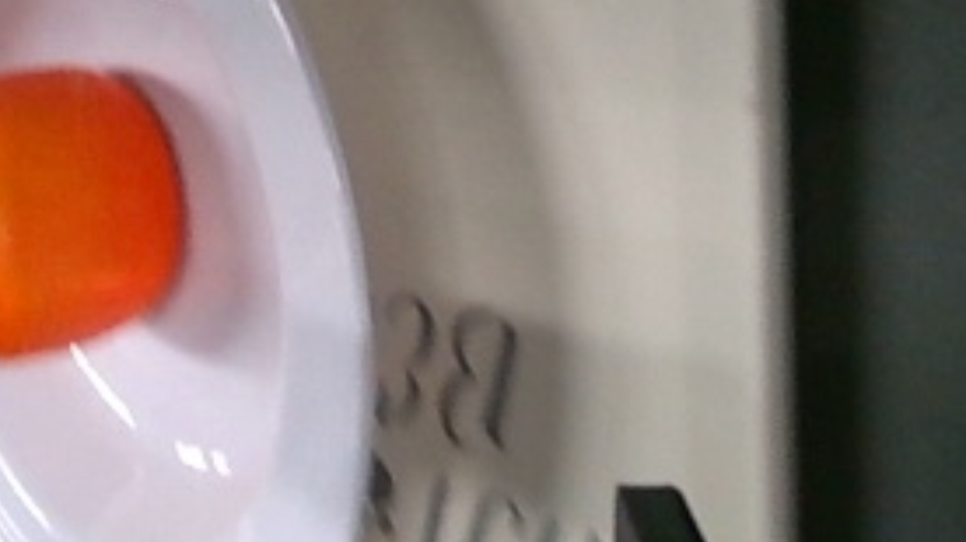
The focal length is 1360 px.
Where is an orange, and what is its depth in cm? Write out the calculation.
Position in the image: (36, 194)
Edge pixels: (11, 73), (57, 349)
Span in pixels = sqrt((57 - 11)**2 + (349 - 73)**2) = 280 px
Physical span ~ 6.4 cm
Depth = focal length * physical span / span in pixels = 1360 * 6.4 / 280 = 31.1 cm
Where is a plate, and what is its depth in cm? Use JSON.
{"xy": [166, 466], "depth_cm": 34.8}
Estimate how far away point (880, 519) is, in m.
0.207
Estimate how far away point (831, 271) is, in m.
0.207
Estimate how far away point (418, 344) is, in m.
0.277
